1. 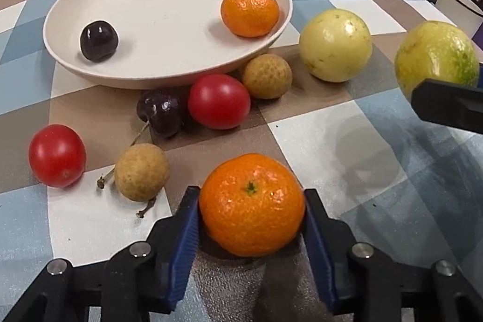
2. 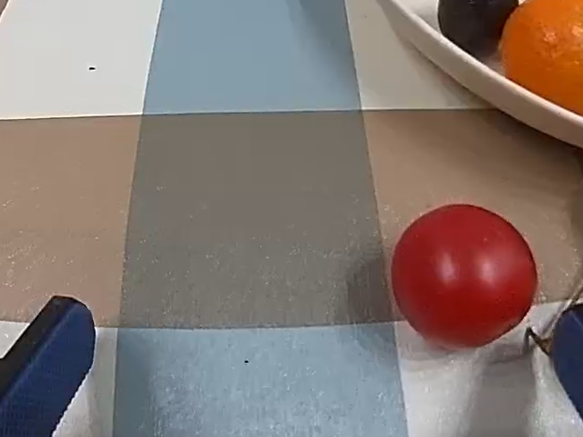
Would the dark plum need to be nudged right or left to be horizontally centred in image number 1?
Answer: right
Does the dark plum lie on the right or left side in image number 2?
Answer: right
